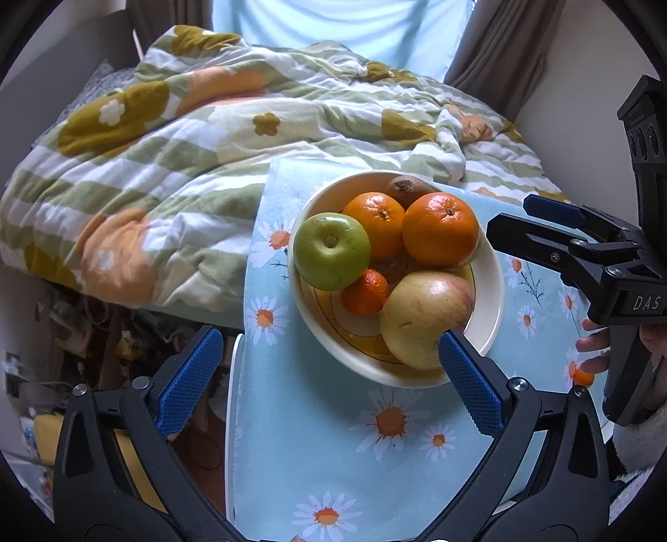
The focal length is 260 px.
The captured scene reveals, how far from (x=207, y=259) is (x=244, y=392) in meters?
0.278

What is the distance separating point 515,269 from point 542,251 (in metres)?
0.229

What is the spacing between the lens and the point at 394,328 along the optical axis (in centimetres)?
15.3

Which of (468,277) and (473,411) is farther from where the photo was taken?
(468,277)

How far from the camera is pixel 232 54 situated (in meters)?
0.546

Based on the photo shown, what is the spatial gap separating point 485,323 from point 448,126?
654 mm

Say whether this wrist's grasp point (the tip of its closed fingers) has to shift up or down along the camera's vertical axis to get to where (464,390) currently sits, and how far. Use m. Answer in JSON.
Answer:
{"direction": "down", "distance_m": 0.018}

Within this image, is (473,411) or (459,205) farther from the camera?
(459,205)

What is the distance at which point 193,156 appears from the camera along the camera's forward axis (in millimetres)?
475

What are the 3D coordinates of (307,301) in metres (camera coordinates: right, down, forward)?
(-0.016, 0.032, 0.175)

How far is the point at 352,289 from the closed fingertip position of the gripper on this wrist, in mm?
52

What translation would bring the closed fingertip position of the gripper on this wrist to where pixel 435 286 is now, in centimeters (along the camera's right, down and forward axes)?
(6.3, -1.6, 1.7)

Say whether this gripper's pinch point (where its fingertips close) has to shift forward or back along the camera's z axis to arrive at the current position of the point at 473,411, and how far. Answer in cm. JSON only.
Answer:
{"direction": "back", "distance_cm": 6.0}

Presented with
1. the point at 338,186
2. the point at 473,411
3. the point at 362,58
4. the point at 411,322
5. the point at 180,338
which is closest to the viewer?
the point at 473,411

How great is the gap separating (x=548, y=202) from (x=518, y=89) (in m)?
1.417

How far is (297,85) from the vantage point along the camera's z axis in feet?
2.154

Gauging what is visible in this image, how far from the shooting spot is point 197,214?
40.2 cm

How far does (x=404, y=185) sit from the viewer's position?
20.5cm

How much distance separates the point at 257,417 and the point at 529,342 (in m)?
0.289

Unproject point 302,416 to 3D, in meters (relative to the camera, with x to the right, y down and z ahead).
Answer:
(-0.022, 0.119, 0.162)

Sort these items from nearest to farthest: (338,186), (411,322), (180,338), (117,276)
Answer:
(411,322), (338,186), (117,276), (180,338)

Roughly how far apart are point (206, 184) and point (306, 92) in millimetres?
430

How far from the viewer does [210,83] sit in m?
0.511

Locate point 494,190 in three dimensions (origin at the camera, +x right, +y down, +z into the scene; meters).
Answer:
(0.449, -0.178, 0.594)

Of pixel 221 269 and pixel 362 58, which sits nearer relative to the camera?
pixel 221 269

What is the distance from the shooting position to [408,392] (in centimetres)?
18.2

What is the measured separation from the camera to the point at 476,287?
228 mm
